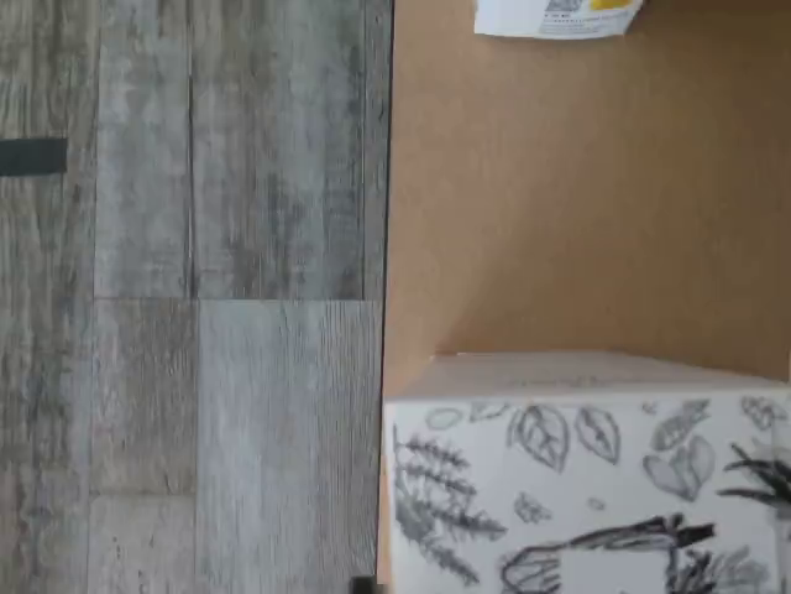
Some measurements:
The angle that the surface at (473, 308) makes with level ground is 0°.
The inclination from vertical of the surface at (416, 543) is 80°.
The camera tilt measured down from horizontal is 85°.
